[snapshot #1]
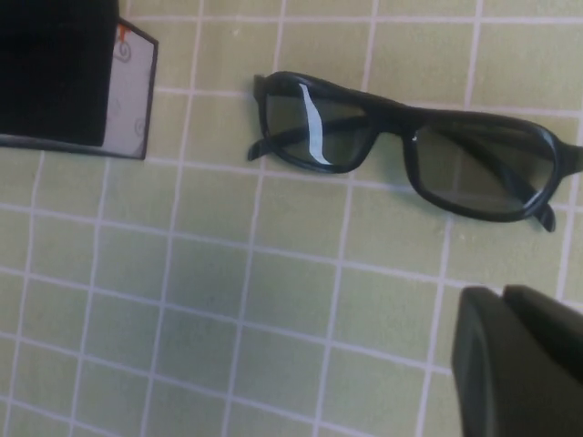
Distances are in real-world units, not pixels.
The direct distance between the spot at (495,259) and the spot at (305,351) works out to 10.3 cm.
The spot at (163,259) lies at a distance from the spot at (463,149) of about 17.3 cm.
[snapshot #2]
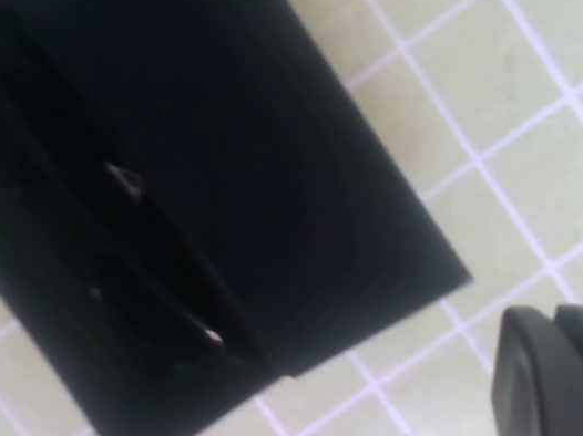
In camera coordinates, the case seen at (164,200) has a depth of 21.0 cm.
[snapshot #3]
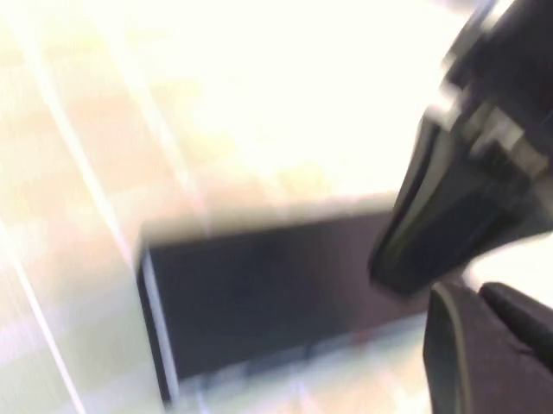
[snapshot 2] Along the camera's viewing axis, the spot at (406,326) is 25.8 cm out.
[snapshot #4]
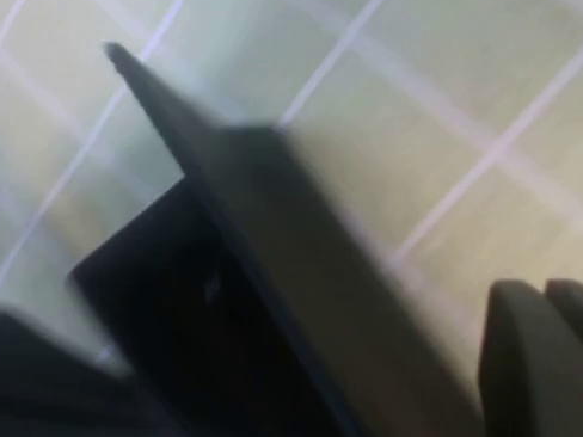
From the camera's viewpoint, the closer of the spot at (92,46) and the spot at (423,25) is the spot at (423,25).
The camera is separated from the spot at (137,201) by 24.6 cm.
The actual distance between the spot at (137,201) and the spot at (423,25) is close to 11.1 cm.
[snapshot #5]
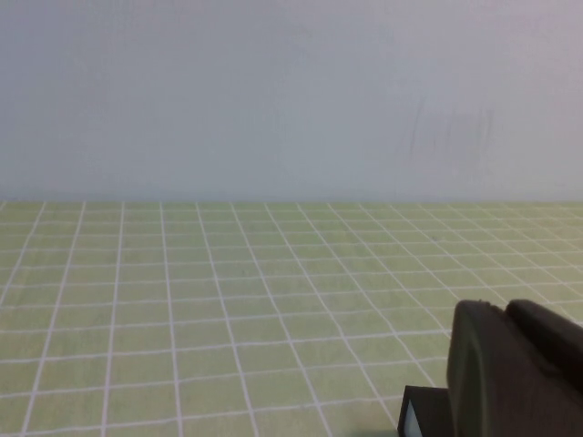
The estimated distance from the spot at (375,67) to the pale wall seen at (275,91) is 12.6 cm.
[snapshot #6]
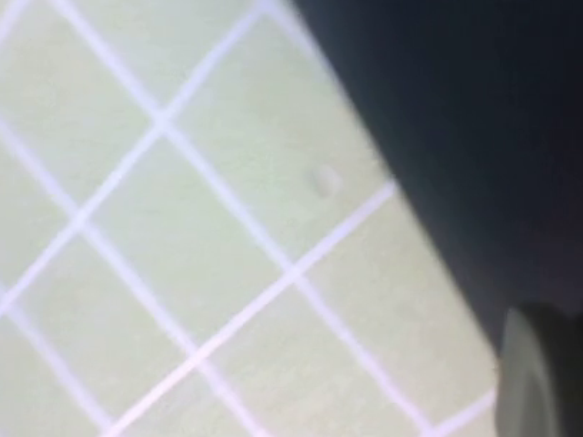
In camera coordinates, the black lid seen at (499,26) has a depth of 18.3 cm.
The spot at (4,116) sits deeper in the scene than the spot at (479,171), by 5.6 cm.
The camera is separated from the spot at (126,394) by 24.5 cm.
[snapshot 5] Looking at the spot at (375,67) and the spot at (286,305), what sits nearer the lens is the spot at (286,305).
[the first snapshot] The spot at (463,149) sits 25.8 cm from the camera.
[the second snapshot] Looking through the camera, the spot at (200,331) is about 21.5 cm away.
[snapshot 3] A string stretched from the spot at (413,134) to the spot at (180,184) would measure 18.1 cm.
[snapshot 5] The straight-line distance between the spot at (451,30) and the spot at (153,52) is 34.9 cm.
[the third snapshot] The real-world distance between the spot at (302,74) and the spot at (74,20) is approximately 15.4 cm.
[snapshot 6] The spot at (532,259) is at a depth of 19.0 cm.
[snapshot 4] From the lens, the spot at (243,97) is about 22.6 cm away.
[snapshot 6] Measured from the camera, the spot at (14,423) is 26.9 cm away.
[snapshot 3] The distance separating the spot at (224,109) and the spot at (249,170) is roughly 4.5 cm.
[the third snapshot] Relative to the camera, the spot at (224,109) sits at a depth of 33.7 cm.
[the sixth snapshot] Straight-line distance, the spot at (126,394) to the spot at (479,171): 11.9 cm.
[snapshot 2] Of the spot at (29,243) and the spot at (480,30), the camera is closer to the spot at (29,243).
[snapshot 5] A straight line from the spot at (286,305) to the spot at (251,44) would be 31.3 cm long.
